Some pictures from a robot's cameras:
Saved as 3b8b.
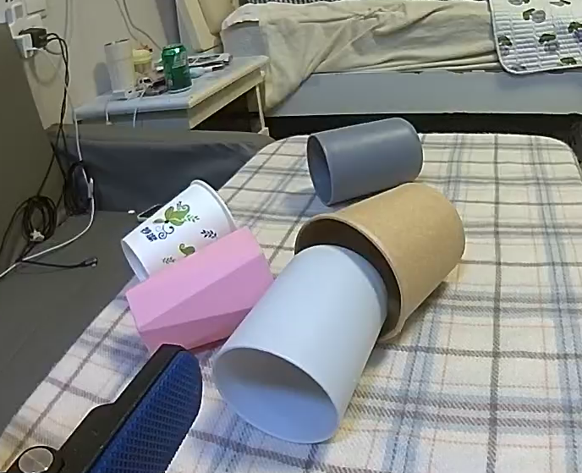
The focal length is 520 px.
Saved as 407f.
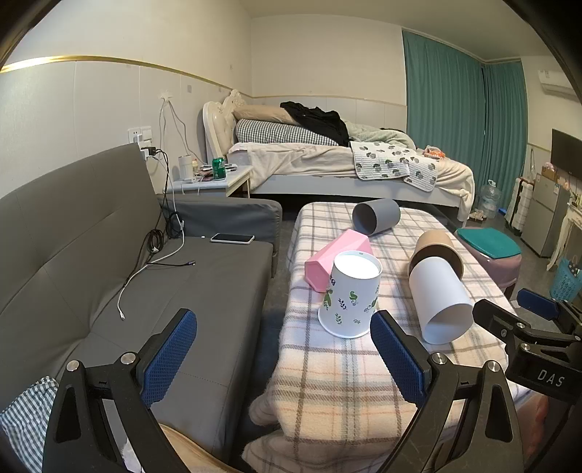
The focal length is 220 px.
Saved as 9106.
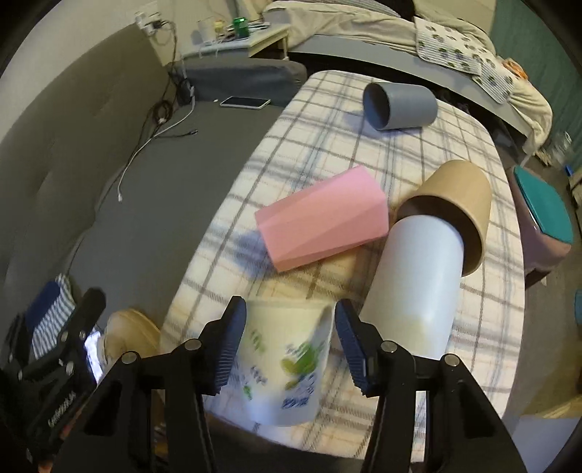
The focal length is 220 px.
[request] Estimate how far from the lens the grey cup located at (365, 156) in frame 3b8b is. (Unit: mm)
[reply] 484 millimeters
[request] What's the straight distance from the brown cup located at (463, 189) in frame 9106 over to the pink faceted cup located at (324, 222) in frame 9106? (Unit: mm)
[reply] 117 millimeters
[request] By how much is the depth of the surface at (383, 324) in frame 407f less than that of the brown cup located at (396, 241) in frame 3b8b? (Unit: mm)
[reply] 205 millimeters
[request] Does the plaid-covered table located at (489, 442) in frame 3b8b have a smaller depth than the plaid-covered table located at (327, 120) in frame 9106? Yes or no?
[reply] yes
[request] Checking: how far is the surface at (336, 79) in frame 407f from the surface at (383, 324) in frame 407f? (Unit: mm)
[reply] 3119 millimeters
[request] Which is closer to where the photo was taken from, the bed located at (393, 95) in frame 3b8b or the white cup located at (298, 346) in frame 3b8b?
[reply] the white cup
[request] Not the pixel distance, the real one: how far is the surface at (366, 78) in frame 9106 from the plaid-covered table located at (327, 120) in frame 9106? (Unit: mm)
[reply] 202 millimeters
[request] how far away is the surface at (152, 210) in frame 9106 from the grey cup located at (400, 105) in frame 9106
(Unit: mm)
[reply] 563 millimeters
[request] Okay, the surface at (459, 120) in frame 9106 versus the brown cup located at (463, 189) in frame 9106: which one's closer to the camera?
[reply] the brown cup located at (463, 189) in frame 9106
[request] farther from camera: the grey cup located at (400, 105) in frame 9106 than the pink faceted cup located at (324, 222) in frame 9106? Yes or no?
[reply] yes
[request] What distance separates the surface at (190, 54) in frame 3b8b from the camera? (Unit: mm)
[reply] 1681 millimeters
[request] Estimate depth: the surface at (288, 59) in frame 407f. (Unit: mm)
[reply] 2122 millimeters
